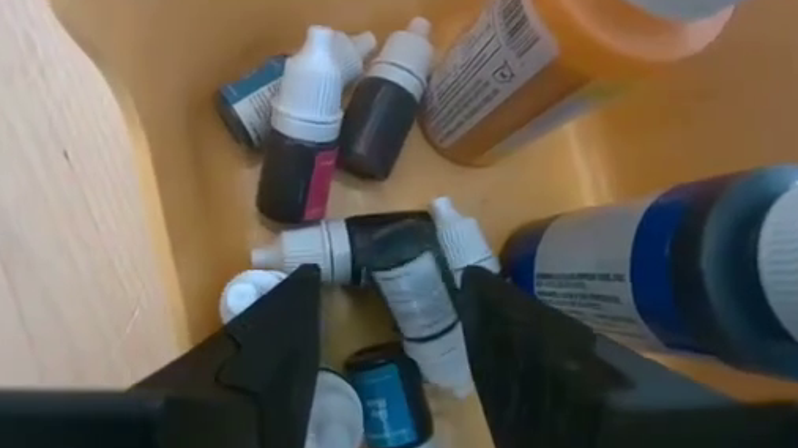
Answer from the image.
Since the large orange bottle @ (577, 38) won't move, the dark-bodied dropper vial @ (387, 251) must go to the right in the image to meet it.
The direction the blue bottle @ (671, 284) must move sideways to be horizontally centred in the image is left.
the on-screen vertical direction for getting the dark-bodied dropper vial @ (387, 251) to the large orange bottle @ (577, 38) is up
